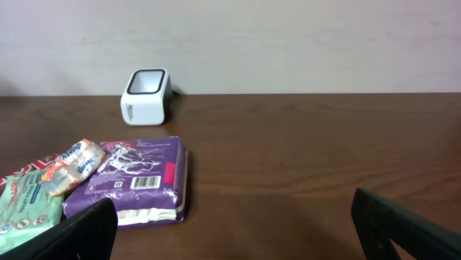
Turned upside down by a half turn, would the image show the purple pack in its left half?
a. yes
b. no
b

Would a person facing the camera see the purple pack to the left of the teal packet near 31,209?
a. yes
b. no
a

